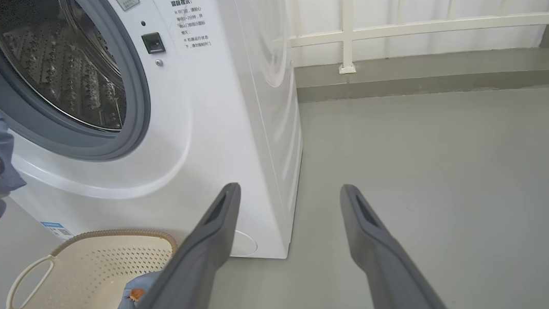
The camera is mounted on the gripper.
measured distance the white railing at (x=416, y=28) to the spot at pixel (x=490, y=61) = 314 millimetres
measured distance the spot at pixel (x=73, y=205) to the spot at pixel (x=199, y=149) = 353 millimetres
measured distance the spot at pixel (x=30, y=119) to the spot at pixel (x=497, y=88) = 1327 millimetres
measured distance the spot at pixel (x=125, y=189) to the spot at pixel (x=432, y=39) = 1165 millimetres
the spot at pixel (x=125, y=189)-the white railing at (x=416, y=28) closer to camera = The spot at pixel (x=125, y=189)
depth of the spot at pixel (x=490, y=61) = 902 millimetres
